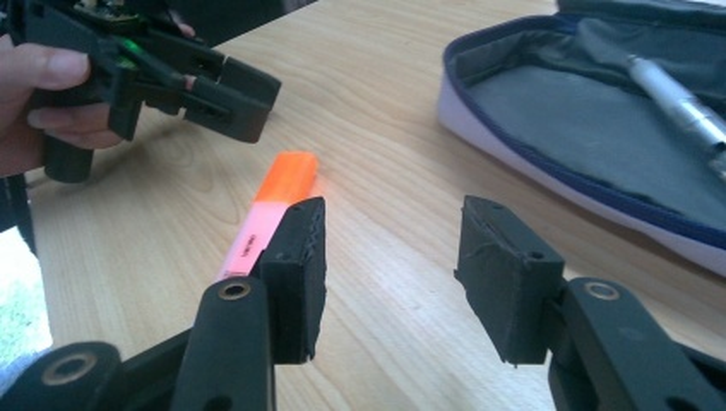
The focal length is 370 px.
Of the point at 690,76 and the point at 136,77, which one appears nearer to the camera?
the point at 136,77

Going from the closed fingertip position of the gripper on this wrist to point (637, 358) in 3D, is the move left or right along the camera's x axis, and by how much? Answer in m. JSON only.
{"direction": "right", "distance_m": 0.031}

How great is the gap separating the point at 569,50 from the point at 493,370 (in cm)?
21.8

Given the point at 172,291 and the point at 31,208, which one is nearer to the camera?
the point at 172,291

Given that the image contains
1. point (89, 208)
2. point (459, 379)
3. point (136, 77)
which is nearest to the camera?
point (459, 379)

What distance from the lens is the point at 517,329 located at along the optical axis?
7.5 cm

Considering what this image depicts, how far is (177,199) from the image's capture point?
22.9 cm

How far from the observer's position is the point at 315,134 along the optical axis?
0.823 ft

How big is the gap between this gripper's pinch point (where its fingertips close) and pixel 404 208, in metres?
0.081

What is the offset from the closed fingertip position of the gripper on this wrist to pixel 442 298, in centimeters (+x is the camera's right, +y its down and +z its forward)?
(2.5, 3.0, 4.2)

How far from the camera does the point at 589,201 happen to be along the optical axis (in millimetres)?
154

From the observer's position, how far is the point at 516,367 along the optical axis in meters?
0.131

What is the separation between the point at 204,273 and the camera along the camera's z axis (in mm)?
185

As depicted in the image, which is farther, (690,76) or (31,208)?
(31,208)

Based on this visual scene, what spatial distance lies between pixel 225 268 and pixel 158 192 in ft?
0.346

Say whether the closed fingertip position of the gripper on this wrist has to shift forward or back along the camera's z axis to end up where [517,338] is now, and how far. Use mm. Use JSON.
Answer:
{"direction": "back", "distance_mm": 37}

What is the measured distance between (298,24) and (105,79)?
0.874 feet

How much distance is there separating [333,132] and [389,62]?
0.098 m

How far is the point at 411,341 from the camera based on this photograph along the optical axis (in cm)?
14.4

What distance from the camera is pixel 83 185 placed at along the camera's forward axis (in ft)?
0.842

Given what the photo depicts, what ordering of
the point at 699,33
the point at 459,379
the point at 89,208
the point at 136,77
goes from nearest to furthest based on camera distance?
the point at 459,379 < the point at 136,77 < the point at 699,33 < the point at 89,208

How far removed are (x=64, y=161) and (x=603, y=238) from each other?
0.302m

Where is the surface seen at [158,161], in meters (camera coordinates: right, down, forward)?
(-0.144, -0.031, 0.262)

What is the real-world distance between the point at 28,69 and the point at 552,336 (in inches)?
9.37

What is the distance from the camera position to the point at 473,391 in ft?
0.422

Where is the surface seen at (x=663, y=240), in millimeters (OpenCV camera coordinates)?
(111, 13, 136)

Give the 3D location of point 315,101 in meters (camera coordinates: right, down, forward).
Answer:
(-0.034, -0.079, 0.280)
